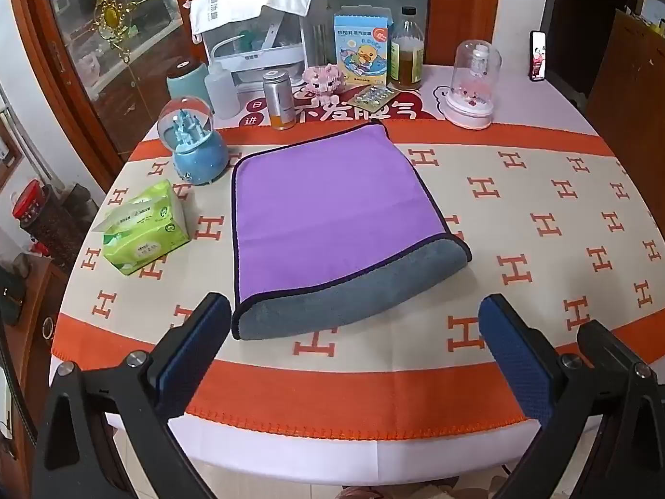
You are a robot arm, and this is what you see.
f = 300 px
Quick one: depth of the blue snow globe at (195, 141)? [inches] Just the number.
17.0
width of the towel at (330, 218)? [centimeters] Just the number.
29.7
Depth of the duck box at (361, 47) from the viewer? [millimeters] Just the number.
602
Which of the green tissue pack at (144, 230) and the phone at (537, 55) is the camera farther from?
phone
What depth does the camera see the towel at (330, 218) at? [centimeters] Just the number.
41.7
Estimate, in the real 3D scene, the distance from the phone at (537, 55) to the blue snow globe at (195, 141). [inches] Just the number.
36.2
